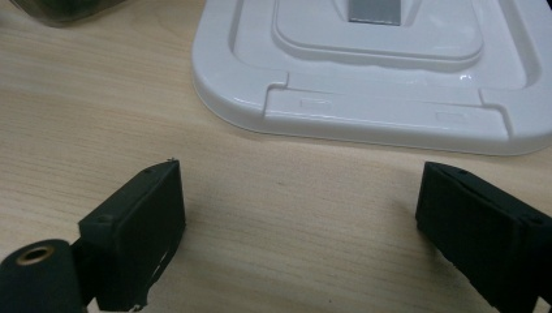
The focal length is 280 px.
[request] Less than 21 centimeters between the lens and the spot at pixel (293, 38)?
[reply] Yes.
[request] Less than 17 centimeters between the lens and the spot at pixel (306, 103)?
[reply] Yes.
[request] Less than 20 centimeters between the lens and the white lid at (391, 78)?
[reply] Yes.
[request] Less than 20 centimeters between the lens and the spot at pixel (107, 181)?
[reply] Yes.
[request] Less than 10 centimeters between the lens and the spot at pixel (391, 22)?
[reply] No.
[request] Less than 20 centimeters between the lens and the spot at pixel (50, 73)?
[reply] Yes.
